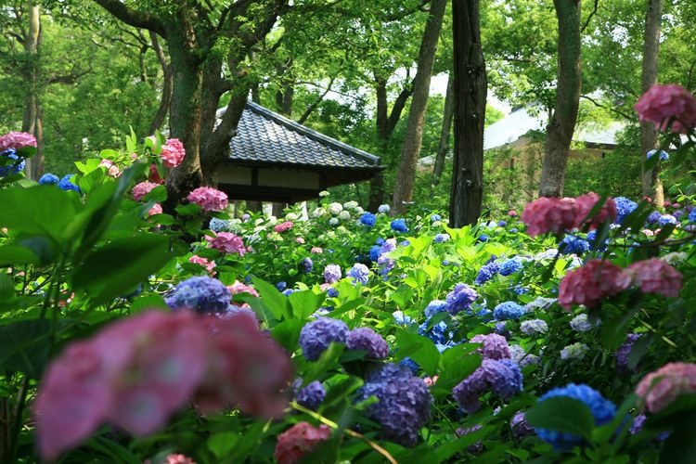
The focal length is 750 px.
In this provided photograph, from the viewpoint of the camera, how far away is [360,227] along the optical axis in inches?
302

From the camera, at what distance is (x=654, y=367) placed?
1.62m

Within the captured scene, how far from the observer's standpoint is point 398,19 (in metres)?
15.7

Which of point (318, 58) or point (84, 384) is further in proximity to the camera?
point (318, 58)

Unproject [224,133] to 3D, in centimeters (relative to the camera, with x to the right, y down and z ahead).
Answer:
(-216, -172, 1301)

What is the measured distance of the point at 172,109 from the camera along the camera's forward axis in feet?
37.9

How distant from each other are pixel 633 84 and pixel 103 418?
81.2ft

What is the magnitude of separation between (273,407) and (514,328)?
7.59 ft

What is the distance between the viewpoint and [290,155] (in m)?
15.8

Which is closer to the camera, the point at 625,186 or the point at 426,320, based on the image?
the point at 426,320

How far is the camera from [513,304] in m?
2.55

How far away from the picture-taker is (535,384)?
192 cm

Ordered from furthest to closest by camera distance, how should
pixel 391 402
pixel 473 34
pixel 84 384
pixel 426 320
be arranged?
pixel 473 34, pixel 426 320, pixel 391 402, pixel 84 384

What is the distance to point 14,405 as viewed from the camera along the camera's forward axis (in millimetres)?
919

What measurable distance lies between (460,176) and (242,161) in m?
9.43

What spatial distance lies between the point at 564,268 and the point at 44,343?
8.24 ft

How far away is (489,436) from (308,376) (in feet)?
2.96

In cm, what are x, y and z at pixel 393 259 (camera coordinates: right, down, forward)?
(26, 16, 431)

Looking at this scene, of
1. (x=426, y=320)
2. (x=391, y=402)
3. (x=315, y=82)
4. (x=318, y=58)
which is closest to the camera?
(x=391, y=402)

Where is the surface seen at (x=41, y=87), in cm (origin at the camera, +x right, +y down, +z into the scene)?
(-1026, -483, 2495)

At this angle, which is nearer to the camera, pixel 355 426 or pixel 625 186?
pixel 355 426

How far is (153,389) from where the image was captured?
31cm

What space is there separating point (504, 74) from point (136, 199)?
23670mm
